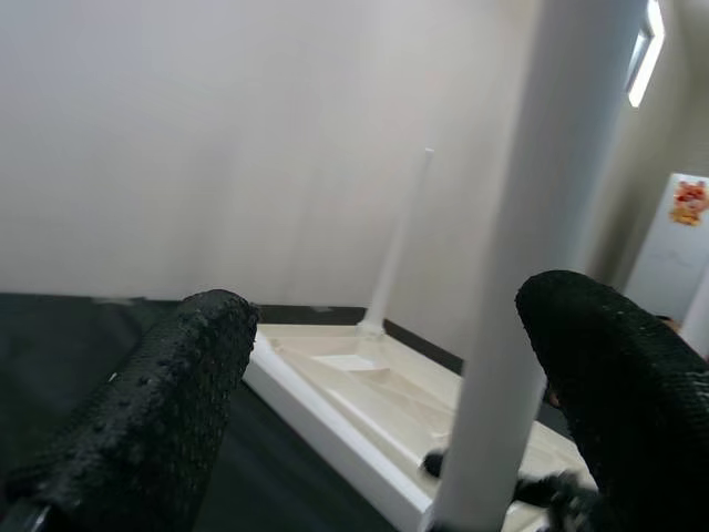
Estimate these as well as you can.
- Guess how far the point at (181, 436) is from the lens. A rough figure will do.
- Around 7 centimeters.
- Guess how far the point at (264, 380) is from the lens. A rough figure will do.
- Around 58 centimeters.
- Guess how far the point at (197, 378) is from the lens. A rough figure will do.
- Around 7 centimeters.
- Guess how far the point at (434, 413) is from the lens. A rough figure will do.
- Around 63 centimeters.
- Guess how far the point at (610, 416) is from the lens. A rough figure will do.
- Around 7 centimeters.
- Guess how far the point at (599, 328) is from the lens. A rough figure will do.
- Around 7 centimeters.
